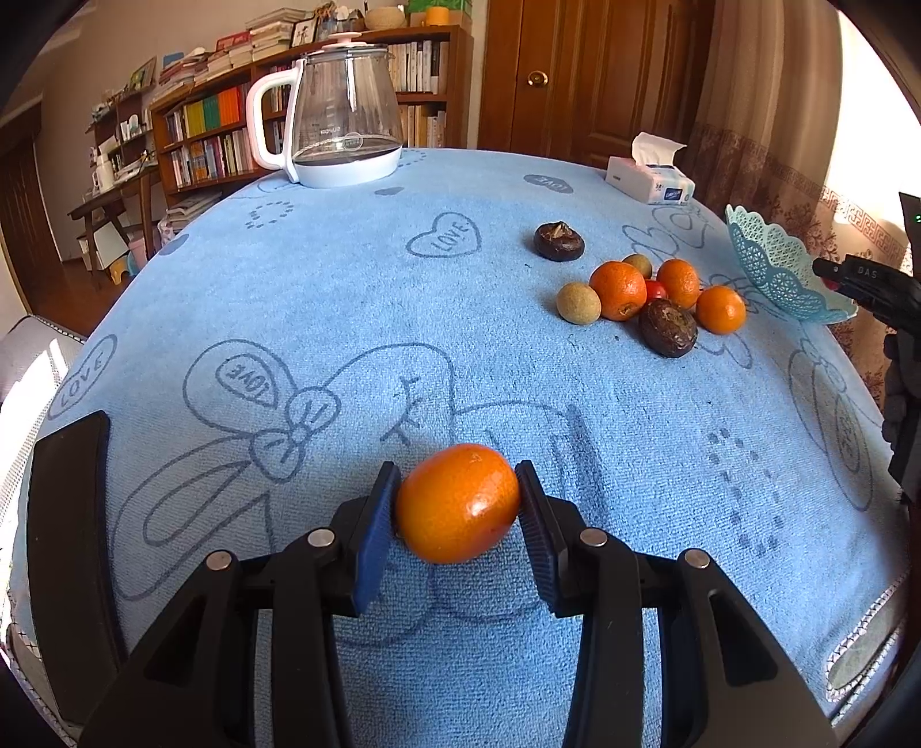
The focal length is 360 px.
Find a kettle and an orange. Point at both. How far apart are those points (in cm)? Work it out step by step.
Kettle: pixel (343, 128), depth ~ 32.1 cm
Orange: pixel (459, 499), depth ~ 9.4 cm
Difference across the image ~ 35.0 cm
Depth difference = 32.1 - 9.4 = 22.7 cm
Straight-line distance = sqrt(difference across the image**2 + depth difference**2) = sqrt(35.0**2 + 22.7**2) = 41.7 cm
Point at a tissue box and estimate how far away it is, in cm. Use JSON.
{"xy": [654, 185], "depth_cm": 38.1}
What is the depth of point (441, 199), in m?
0.320
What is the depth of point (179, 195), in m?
1.232
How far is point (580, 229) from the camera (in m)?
0.304
